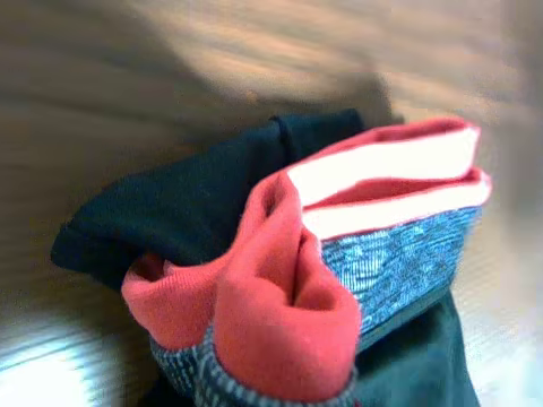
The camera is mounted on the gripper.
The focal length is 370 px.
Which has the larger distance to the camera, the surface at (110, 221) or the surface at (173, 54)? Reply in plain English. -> The surface at (173, 54) is further away.
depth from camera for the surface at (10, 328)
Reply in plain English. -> Roughly 4.0 in from the viewpoint.
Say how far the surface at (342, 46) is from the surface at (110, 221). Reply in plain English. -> I get 5.0 in.
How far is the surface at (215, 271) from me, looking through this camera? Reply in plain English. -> The depth is 3.6 in.
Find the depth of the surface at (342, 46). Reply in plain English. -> Somewhere near 6.6 in.
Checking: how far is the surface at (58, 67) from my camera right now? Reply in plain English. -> Maybe 4.1 in.
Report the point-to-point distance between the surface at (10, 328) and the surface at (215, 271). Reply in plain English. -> Somewhere around 2.6 in.
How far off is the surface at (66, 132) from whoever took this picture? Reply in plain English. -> It's about 4.2 in away.
